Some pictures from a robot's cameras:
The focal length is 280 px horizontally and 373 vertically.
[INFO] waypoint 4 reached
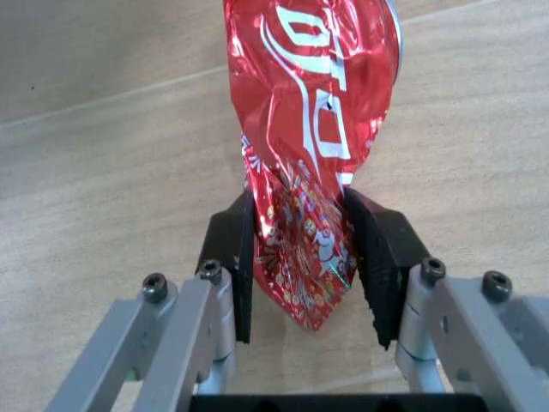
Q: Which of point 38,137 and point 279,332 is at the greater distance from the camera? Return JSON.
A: {"estimate": "point 38,137"}
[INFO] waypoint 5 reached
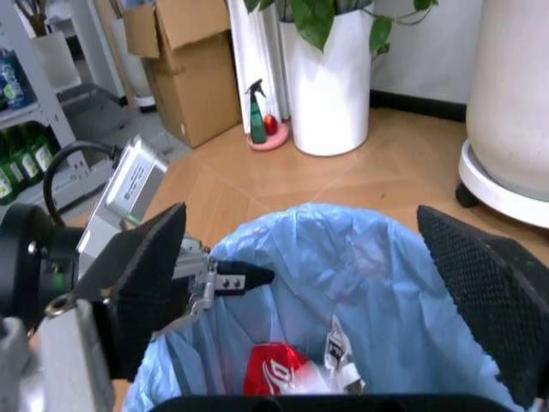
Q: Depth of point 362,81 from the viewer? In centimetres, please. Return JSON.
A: {"estimate_cm": 109.8}
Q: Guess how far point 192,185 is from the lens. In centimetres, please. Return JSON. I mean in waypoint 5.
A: {"estimate_cm": 122.9}
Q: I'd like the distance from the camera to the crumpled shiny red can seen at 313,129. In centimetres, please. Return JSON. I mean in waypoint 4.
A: {"estimate_cm": 12.5}
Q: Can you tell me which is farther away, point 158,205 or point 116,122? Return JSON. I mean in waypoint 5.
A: {"estimate": "point 116,122"}
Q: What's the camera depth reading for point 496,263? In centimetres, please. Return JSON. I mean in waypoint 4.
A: {"estimate_cm": 12.4}
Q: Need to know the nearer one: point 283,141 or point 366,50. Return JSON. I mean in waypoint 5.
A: {"estimate": "point 366,50"}
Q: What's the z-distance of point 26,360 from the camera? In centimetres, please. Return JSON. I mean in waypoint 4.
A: {"estimate_cm": 13.2}
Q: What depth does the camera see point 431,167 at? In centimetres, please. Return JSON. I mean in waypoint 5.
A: {"estimate_cm": 100.3}
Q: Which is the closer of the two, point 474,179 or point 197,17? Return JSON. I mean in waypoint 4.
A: {"estimate": "point 474,179"}
